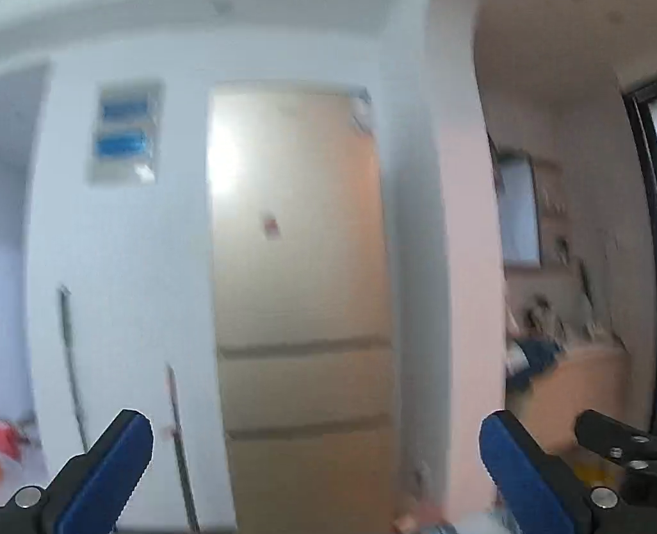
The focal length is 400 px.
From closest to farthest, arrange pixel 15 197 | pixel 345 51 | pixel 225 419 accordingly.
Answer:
1. pixel 225 419
2. pixel 345 51
3. pixel 15 197

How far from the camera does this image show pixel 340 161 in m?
1.192

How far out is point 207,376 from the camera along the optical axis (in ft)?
5.018

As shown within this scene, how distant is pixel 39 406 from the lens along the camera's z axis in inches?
52.75

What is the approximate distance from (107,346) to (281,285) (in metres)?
0.903

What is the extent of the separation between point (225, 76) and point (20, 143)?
206.6 cm

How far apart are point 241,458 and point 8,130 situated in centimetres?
285.4

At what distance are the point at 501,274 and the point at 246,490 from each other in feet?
3.779

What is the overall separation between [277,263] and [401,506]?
1136mm

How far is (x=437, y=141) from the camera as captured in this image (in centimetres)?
136.0

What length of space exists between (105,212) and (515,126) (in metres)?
2.143

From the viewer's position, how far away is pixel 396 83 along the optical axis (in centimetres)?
165.8

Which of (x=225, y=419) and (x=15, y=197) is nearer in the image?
(x=225, y=419)

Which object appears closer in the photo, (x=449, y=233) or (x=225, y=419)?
(x=225, y=419)

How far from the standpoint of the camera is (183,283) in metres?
1.545

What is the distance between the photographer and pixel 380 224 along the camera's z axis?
1.203 meters

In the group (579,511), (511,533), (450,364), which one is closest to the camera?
(579,511)

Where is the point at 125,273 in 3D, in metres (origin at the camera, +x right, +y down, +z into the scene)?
(-0.848, 0.015, 1.493)

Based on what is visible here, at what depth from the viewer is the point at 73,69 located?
1.494 metres

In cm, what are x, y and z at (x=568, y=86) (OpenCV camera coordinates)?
(145.0, -112.0, 188.5)

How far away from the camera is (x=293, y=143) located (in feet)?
3.818

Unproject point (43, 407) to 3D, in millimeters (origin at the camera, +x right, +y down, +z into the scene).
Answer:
(-1285, 605, 1344)
